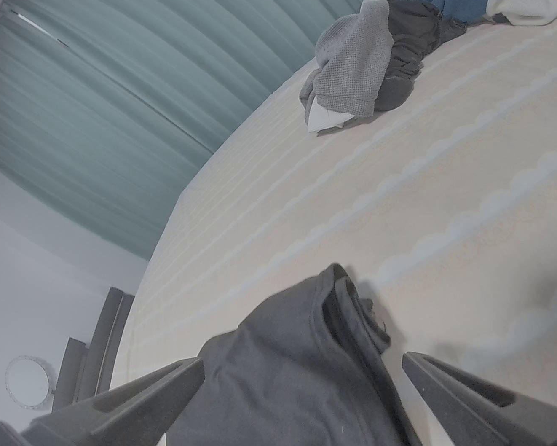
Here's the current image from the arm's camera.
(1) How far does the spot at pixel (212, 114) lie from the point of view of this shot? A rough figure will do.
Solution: Around 139 cm.
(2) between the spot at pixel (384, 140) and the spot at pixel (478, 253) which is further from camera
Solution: Looks like the spot at pixel (384, 140).
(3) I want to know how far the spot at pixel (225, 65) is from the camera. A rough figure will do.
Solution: Close to 120 cm.
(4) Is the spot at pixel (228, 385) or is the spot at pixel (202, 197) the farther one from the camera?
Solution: the spot at pixel (202, 197)
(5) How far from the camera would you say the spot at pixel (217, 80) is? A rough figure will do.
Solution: I'd estimate 125 cm.
